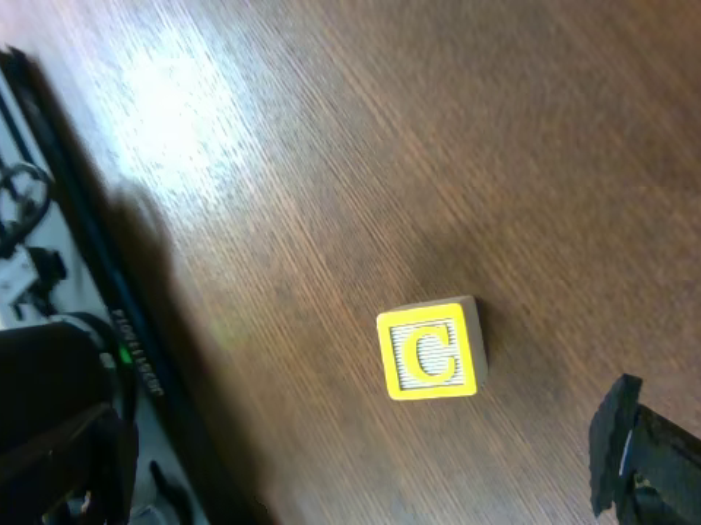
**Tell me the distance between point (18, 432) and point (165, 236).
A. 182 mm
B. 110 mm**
B. 110 mm

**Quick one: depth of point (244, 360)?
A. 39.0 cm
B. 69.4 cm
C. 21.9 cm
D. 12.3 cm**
C. 21.9 cm

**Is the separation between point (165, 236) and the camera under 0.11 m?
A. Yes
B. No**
B. No

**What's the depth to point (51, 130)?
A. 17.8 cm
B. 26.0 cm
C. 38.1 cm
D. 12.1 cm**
B. 26.0 cm

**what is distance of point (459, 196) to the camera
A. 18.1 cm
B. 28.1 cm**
A. 18.1 cm

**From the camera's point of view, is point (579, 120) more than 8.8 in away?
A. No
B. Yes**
A. No

